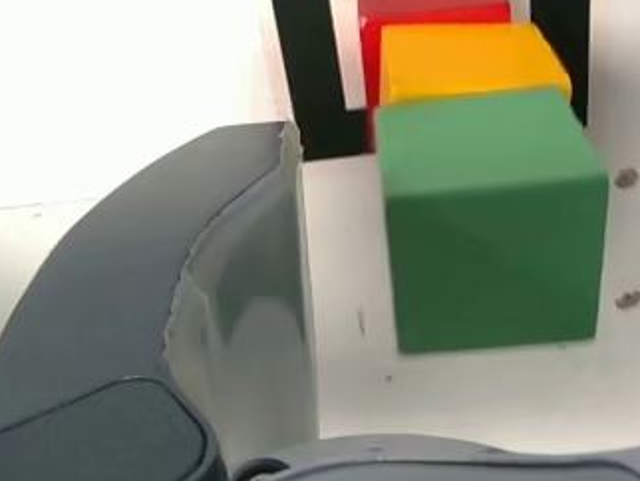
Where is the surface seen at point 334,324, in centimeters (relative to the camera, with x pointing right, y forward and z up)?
(0.6, 31.4, -3.4)

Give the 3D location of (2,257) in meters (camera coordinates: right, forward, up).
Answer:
(-0.125, 0.301, -0.007)

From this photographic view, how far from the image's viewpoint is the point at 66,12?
9.59 inches

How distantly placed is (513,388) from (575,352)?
0.03m

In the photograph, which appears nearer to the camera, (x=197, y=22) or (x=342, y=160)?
(x=197, y=22)

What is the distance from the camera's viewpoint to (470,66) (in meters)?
0.17

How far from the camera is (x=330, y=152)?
0.27m

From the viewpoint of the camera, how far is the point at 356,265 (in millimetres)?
298

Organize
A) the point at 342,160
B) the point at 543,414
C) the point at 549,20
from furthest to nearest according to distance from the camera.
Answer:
the point at 543,414 > the point at 342,160 > the point at 549,20

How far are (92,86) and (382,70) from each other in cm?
11.3

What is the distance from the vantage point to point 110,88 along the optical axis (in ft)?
0.85

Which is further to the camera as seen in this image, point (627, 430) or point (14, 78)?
point (627, 430)

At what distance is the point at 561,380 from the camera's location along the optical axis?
32.8 cm

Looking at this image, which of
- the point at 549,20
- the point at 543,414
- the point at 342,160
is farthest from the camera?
the point at 543,414

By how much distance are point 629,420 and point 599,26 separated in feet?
0.59

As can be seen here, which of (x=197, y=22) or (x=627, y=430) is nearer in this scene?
(x=197, y=22)

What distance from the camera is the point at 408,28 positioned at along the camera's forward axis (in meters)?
0.20

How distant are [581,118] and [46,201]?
7.57 inches

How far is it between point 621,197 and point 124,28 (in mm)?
181

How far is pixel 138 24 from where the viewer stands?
24.5 centimetres

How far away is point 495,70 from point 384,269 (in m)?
0.14

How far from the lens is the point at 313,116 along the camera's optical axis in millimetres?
263

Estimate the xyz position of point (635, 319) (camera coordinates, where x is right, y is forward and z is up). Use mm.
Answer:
(123, 308, -30)
